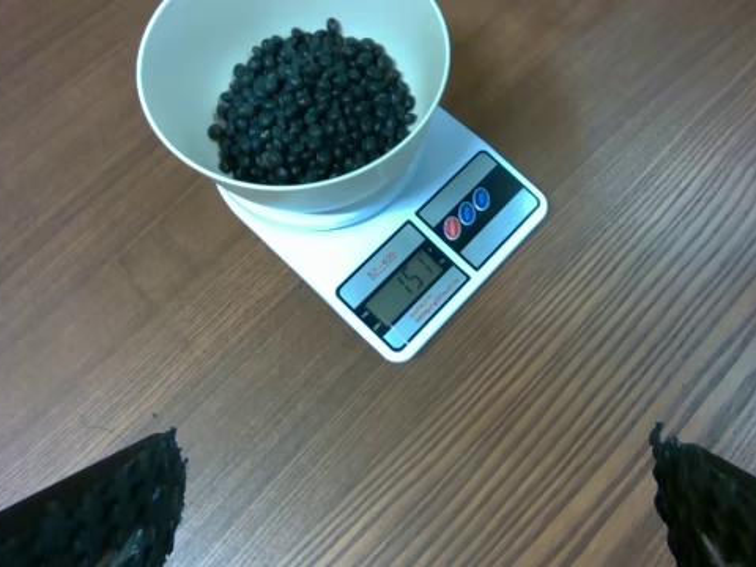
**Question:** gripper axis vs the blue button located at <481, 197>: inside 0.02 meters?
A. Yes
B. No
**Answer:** B

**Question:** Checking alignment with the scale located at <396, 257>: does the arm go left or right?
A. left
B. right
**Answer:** A

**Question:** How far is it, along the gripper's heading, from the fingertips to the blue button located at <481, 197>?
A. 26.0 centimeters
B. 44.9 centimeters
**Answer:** A

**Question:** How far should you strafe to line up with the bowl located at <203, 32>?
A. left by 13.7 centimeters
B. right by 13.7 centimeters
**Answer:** A

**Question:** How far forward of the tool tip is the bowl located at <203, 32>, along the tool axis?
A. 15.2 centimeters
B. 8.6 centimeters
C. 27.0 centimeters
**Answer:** C

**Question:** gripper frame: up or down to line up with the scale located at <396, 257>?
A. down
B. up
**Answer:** A

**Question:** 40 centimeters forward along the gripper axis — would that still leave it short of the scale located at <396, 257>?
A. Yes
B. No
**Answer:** B

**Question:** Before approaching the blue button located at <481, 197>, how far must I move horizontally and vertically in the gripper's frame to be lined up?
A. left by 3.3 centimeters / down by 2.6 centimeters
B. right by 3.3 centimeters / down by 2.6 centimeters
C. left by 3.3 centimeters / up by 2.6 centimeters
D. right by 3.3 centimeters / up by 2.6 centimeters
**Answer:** B

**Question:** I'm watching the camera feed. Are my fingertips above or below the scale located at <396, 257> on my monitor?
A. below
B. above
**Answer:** A

